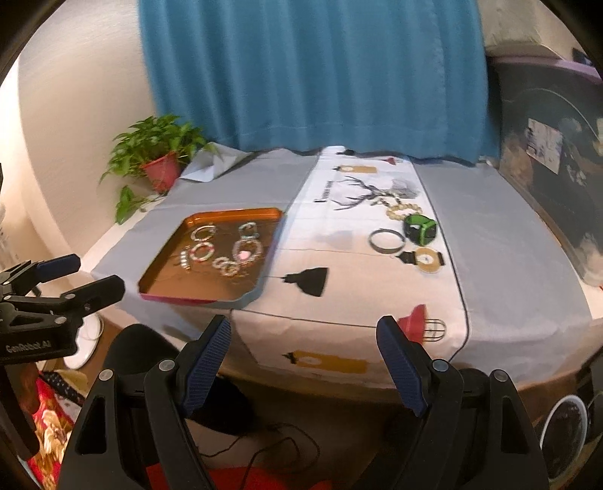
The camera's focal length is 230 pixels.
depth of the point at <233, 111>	0.704 metres
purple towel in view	false
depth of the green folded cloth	no green folded cloth in view
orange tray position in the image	<165, 279>
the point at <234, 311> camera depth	0.302 metres
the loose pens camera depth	loose pens not found
